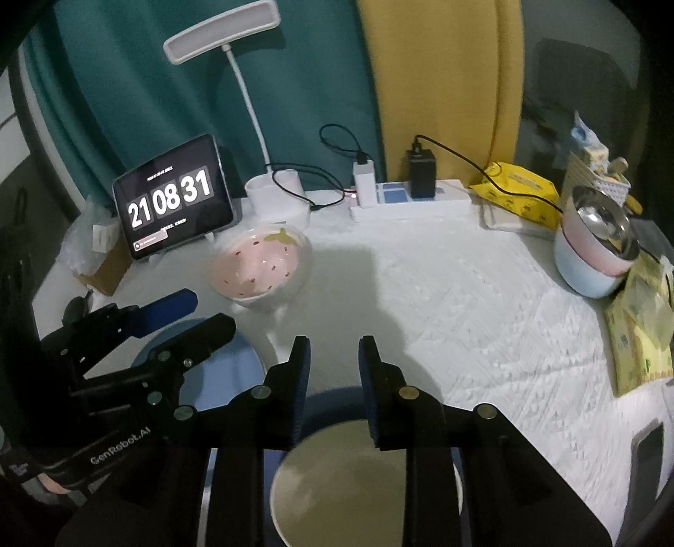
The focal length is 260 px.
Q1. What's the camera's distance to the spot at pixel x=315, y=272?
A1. about 324 mm

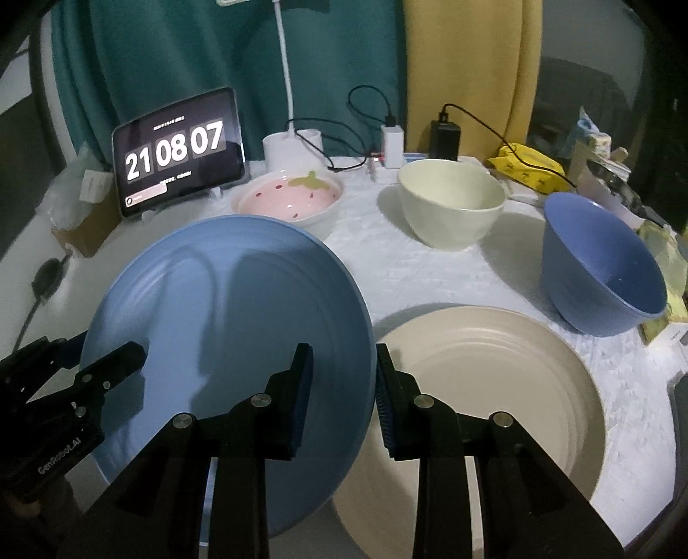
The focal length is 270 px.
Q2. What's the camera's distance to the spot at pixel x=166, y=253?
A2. about 160 mm

